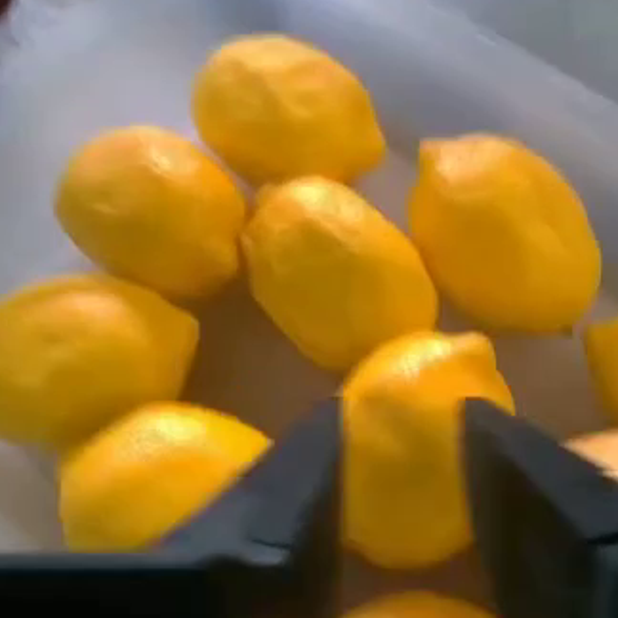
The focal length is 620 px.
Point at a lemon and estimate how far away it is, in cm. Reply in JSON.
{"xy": [405, 447], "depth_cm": 14.2}
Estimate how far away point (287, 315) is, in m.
0.177
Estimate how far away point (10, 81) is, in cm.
25.5
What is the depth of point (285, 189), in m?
0.180
